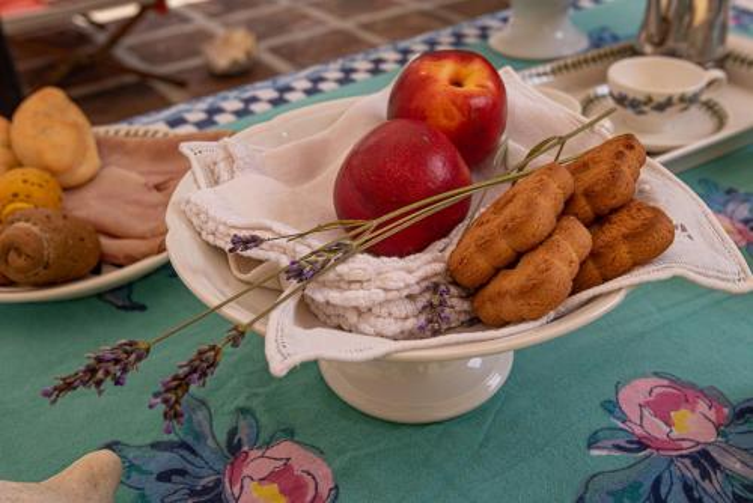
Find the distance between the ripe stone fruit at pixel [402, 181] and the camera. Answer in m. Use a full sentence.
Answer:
The ripe stone fruit at pixel [402, 181] is at a depth of 0.633m.
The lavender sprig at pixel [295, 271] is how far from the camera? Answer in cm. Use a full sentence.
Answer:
The lavender sprig at pixel [295, 271] lies at roughly 57.6cm from the camera.
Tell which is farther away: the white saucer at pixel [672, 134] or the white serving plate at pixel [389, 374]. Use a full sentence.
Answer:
Seen from the camera, of the white saucer at pixel [672, 134] and the white serving plate at pixel [389, 374] the further one is the white saucer.
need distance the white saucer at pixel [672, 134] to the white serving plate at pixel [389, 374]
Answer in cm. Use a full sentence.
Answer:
The distance separating the white saucer at pixel [672, 134] and the white serving plate at pixel [389, 374] is roughly 37.1cm.
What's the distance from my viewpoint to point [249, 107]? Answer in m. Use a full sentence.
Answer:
Seen from the camera, point [249, 107] lies at a depth of 1.006m.
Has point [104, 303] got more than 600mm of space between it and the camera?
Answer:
yep
